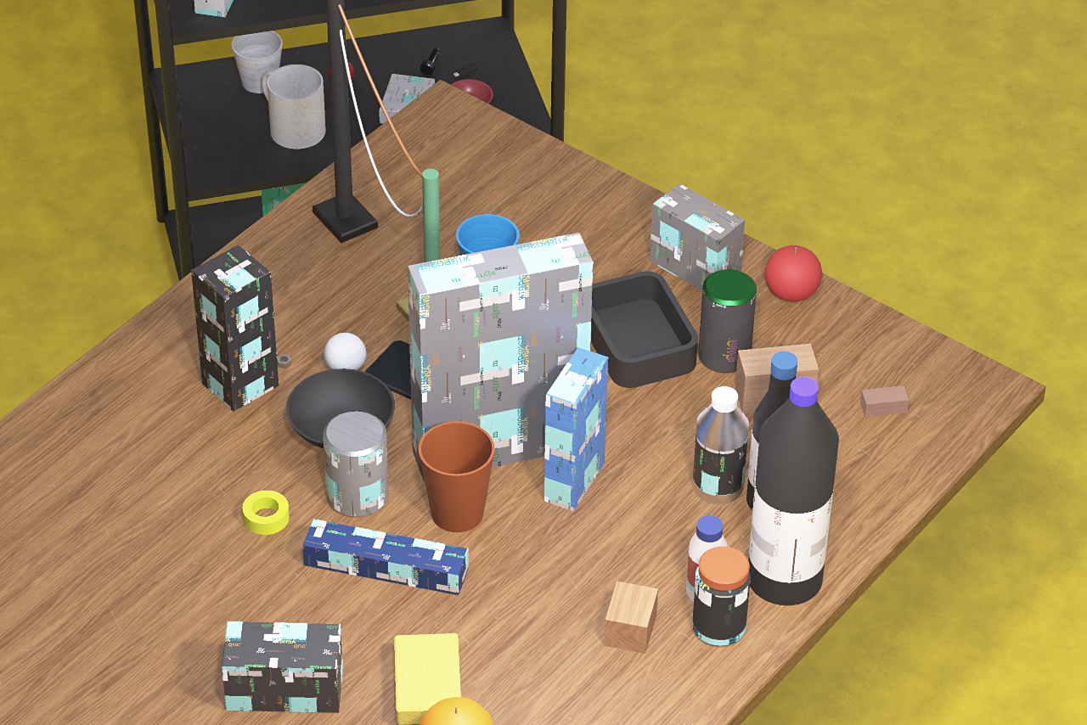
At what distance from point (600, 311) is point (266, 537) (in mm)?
557

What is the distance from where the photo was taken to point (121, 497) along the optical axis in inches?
137.92

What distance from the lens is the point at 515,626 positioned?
3366 mm

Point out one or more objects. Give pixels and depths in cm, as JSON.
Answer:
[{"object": "box", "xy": [385, 557], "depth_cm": 339.1}, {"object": "bowl", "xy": [336, 400], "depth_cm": 361.4}]

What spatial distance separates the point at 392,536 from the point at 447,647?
178mm

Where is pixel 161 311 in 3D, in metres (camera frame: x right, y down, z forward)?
(-0.484, -0.065, 3.737)

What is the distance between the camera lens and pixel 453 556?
11.133 ft

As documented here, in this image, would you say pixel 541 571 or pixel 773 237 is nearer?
pixel 541 571

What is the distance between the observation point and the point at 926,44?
5.38 meters

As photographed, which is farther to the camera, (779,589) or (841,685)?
(841,685)

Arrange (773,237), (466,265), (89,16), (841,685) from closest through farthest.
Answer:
(466,265)
(841,685)
(773,237)
(89,16)

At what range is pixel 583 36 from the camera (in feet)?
17.67

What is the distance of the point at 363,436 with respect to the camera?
11.243 feet

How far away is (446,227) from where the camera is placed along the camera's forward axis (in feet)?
12.66

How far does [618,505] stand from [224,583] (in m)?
0.48

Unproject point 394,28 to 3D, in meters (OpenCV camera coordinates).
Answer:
(-0.273, -0.612, 5.394)

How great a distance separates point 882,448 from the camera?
3.58 metres

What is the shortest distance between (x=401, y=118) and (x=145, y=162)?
3.948 ft
